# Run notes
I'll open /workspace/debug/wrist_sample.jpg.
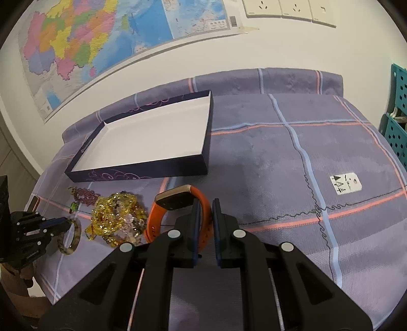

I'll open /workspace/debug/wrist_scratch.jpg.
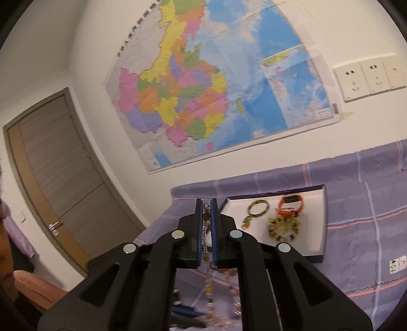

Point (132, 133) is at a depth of 80 centimetres.
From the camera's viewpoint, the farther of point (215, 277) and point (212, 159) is point (212, 159).
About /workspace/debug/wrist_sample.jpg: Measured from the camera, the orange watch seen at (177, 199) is 14 centimetres away.
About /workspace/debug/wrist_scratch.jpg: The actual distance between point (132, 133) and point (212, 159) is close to 51 centimetres.
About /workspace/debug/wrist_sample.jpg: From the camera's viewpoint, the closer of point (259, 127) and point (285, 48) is point (259, 127).
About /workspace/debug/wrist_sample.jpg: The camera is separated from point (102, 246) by 14 centimetres.
